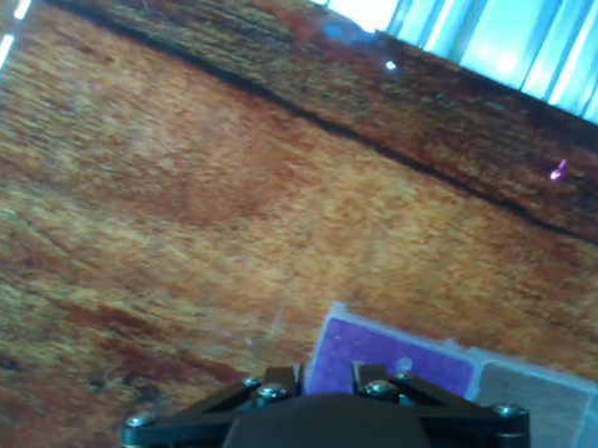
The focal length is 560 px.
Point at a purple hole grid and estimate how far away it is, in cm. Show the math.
Location: (351, 342)
Opposite edges: (315, 355), (461, 358)
Span in pixels = sqrt((461 - 315)^2 + (358 - 355)^2) = 146 px
Actual span ≈ 7.5 cm
Depth = focal length * actual span / span in pixels = 560 * 7.5 / 146 = 28.8 cm
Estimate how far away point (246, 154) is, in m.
0.34
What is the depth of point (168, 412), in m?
0.34
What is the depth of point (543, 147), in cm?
33.2
